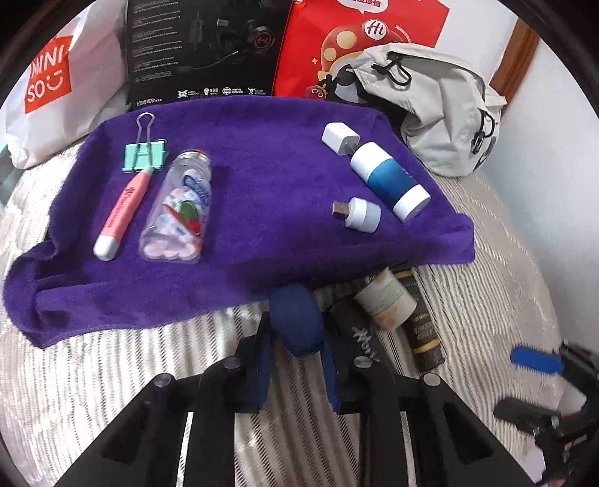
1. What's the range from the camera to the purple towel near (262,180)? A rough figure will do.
~18 centimeters
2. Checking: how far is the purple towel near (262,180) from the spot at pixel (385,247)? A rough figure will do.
~11 centimeters
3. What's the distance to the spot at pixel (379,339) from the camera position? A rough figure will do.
~14 centimeters
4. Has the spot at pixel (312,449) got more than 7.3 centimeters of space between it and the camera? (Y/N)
Y
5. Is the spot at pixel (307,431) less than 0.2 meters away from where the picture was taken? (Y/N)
Y
